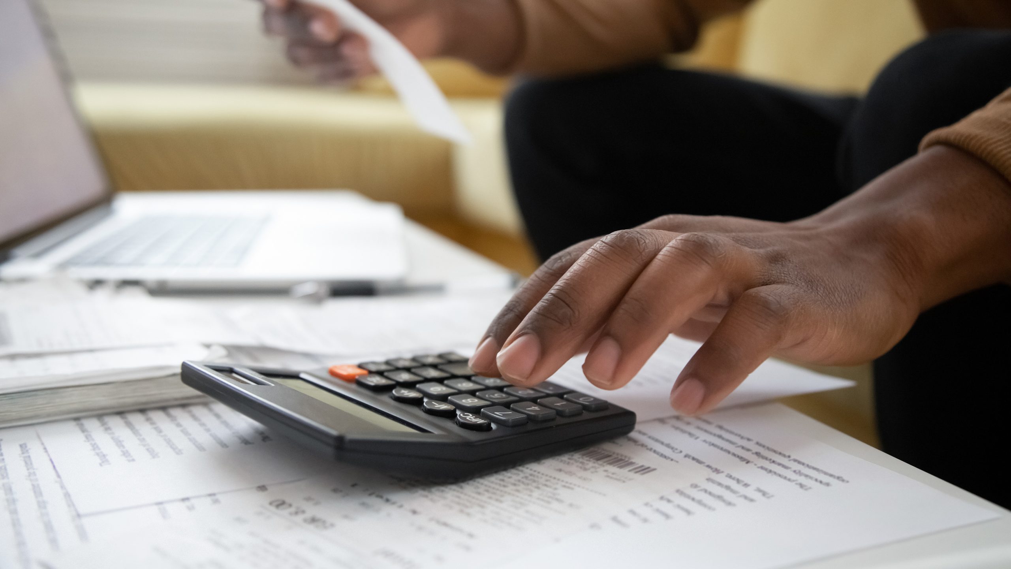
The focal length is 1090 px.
Compare the depth of the laptop keyboard located at (175,242) and the calculator display screen located at (343,404). Which is farther? Reply in plain English.
Answer:
The laptop keyboard is deeper.
Compare the depth of the spot at pixel (1004,260) and the black calculator located at (412,413). Which is farther? Reply in plain English.
Answer:
The spot at pixel (1004,260) is deeper.
Compare the depth of the spot at pixel (241,290) and the calculator keypad located at (470,393). Which is farther? Reply in plain English.
Answer:
The spot at pixel (241,290) is deeper.
Along the viewing direction, how far away is the spot at pixel (361,291)? Reply in plain English.
Answer:
I'd say 0.612 meters.
What distance separates the spot at pixel (247,289) from the camera? Reply in plain English.
Answer:
I'd say 0.599 meters.
what's the real distance the black calculator located at (412,413) to the calculator keypad located at (470,393)
Reply in plain English.
Answer:
Approximately 0.028 meters.
